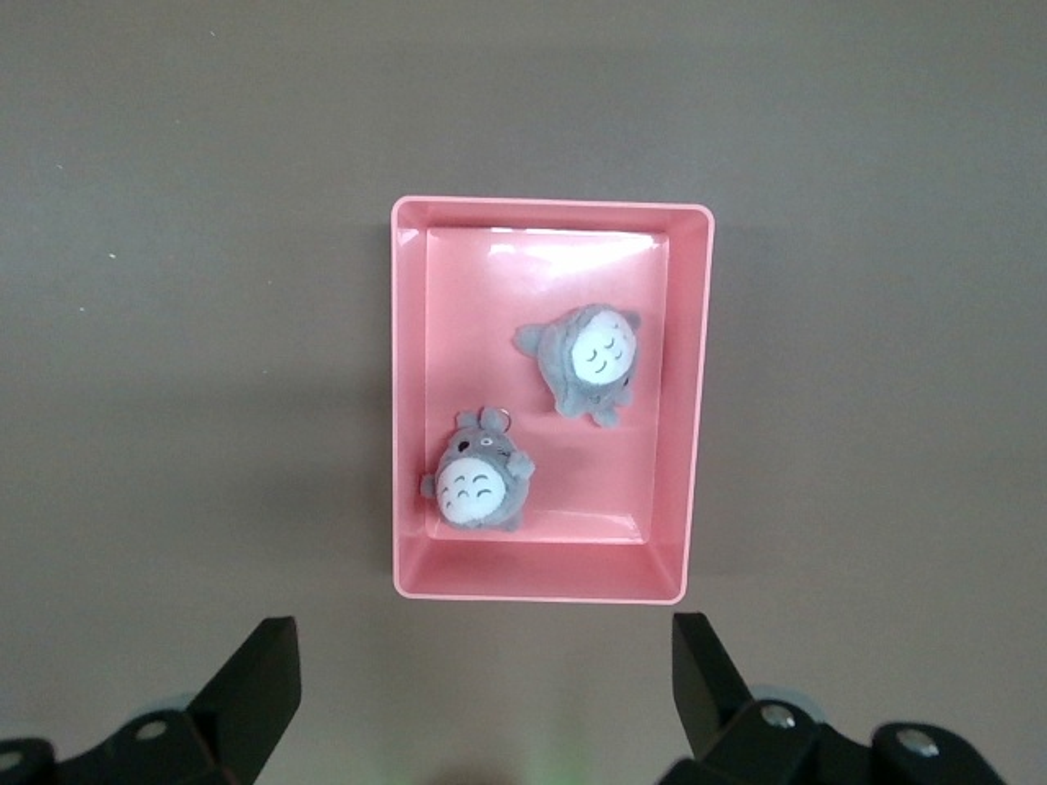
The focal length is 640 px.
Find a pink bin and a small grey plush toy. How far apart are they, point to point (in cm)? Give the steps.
Pink bin: at (485, 269), depth ≈ 57.4 cm
Small grey plush toy: at (583, 350), depth ≈ 51.1 cm
Offset across the image ≈ 11.4 cm
Depth offset = 57.4 - 51.1 = 6.3 cm
Total distance = sqrt(offset across the image^2 + depth offset^2) = sqrt(11.4^2 + 6.3^2) = 13.0 cm
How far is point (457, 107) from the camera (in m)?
0.551
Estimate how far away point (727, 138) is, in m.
0.555
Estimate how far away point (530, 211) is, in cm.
50.1
